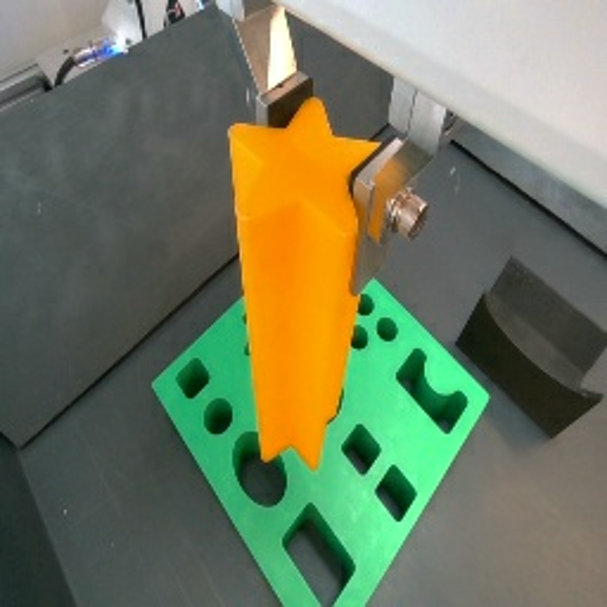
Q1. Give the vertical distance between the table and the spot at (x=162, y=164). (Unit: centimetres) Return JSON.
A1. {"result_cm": 9.4}

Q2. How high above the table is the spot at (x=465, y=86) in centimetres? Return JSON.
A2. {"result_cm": 33.4}

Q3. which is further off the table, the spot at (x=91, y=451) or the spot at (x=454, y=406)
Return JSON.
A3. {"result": "spot at (x=454, y=406)"}

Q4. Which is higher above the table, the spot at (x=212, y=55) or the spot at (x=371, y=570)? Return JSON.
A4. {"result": "spot at (x=212, y=55)"}

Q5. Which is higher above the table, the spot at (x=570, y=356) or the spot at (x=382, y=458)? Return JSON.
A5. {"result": "spot at (x=382, y=458)"}

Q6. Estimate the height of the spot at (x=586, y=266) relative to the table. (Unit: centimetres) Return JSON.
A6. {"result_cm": 0.0}

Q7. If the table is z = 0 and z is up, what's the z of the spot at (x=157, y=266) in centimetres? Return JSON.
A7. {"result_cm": 4.1}

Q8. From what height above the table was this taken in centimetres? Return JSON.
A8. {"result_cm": 37.3}

